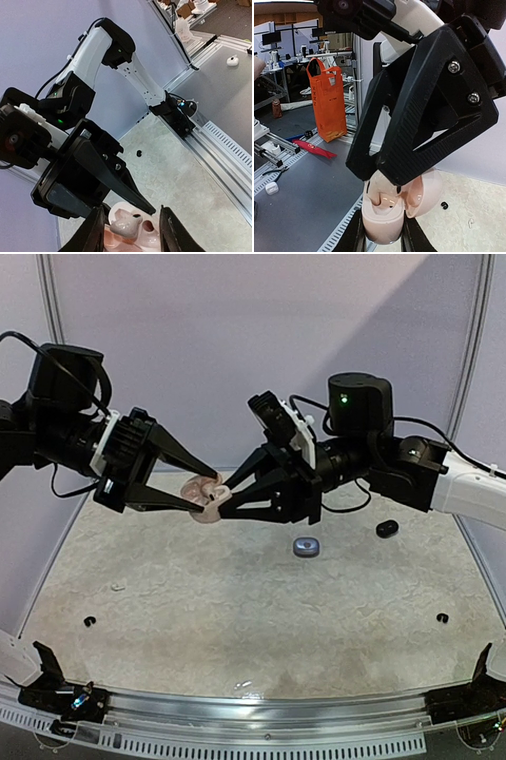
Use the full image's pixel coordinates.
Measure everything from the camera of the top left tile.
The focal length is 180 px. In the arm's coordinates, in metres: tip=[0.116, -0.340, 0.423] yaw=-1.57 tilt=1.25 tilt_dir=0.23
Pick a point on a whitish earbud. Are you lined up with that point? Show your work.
Whitish earbud: at (124, 226)
Spot straight below the gripper: (140, 218)
Offset right in the image ≈ -0.009 m
Offset up in the image ≈ -0.005 m
Image right, in the arm's axes = (cos(yaw), sin(yaw)) = (cos(-1.57), sin(-1.57)) = (0.001, -1.000)
Image up, in the arm's axes = (-sin(yaw), cos(yaw)) = (1.000, 0.001)
Move = offset right × image right + offset up × image up = -0.009 × (0.001, -1.000) + (-0.005) × (1.000, 0.001) = (-0.005, 0.009) m
New position = tip + move = (0.116, -0.340) + (-0.005, 0.009) = (0.111, -0.331) m
Distance to move = √((-0.005)² + 0.009²) = 0.010 m
Lined up (within 0.02 m)? 0.010 < 0.02, so yes
